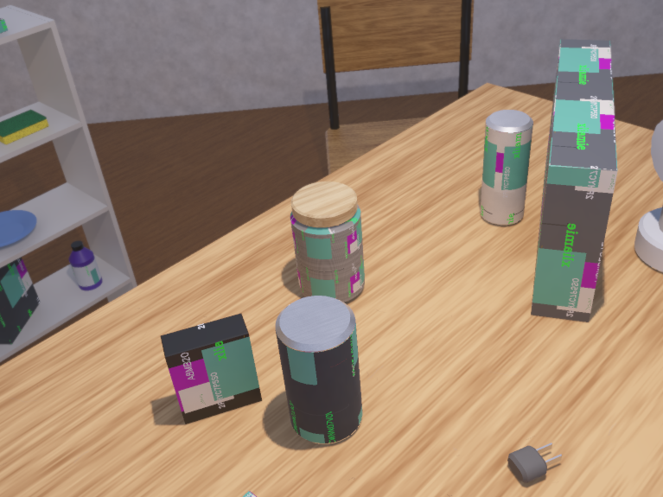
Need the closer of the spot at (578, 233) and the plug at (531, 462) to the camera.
the plug at (531, 462)

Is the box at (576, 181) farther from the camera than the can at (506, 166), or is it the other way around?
the can

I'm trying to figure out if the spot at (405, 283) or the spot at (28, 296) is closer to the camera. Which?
the spot at (405, 283)

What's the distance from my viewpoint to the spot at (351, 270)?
about 74.7 centimeters

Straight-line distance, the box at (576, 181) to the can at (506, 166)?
about 18.5 centimeters

